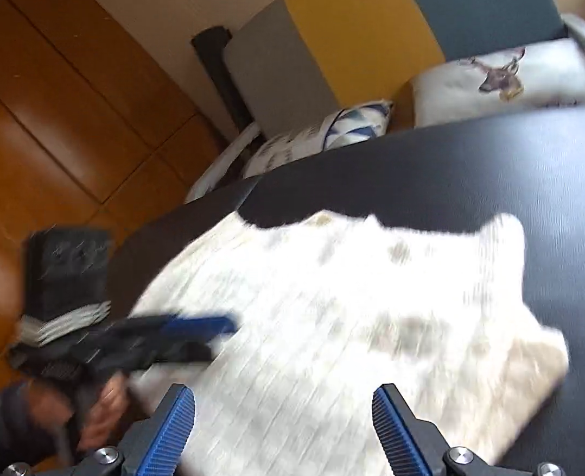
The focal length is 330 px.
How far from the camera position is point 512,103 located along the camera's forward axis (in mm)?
527

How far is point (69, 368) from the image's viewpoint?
17.7cm

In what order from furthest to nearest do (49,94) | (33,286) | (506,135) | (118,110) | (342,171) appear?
(118,110) > (49,94) > (342,171) > (506,135) > (33,286)

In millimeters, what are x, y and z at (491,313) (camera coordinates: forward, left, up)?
(201, -141, -47)

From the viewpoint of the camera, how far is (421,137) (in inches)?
17.71

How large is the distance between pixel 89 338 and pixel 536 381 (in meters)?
0.30

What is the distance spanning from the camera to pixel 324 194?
19.10 inches

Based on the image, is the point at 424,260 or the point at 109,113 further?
the point at 109,113

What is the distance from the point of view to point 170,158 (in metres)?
1.60

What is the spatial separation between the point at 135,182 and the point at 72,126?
0.43m

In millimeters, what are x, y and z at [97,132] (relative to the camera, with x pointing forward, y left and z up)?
(1336, 897, 534)

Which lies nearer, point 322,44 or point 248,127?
point 322,44

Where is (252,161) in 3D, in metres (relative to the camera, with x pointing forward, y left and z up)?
(1.115, 0.133, 0.264)

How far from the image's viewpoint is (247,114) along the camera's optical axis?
132.8cm

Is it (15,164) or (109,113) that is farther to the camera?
(109,113)

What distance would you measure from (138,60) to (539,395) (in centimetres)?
196.3

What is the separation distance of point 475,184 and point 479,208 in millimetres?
42

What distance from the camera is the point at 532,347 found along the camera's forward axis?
160 mm

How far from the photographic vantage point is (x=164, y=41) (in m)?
1.43

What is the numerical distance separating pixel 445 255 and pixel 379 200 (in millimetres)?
142

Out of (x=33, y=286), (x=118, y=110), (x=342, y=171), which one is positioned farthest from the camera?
(x=118, y=110)

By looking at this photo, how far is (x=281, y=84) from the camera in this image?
1.09 metres

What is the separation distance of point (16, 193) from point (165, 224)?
787mm
